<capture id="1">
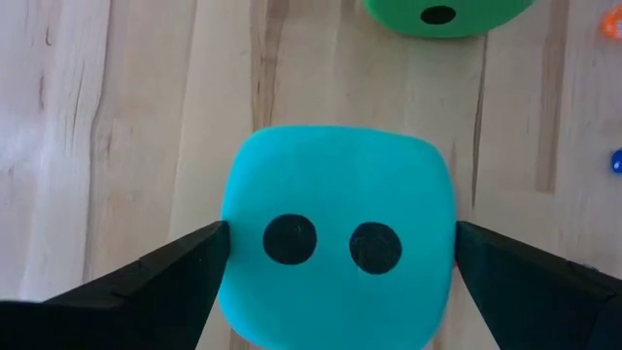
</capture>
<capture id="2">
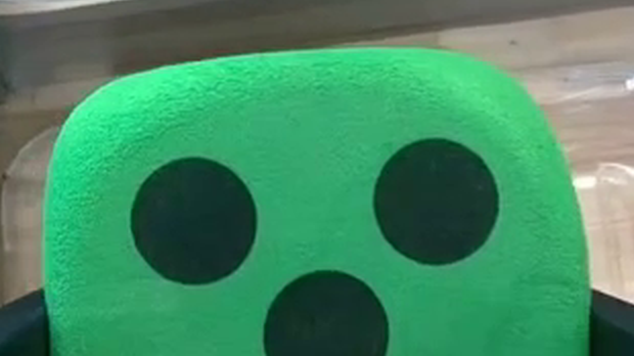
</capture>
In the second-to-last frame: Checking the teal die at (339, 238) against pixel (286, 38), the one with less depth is the teal die at (339, 238).
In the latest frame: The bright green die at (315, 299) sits 3 inches from the camera.
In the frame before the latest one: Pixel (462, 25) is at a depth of 6 inches.
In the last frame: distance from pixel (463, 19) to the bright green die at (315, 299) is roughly 6 inches
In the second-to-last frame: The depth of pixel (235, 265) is 4 inches.
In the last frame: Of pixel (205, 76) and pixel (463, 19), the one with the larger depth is pixel (463, 19).
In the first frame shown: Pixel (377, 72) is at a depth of 7 inches.
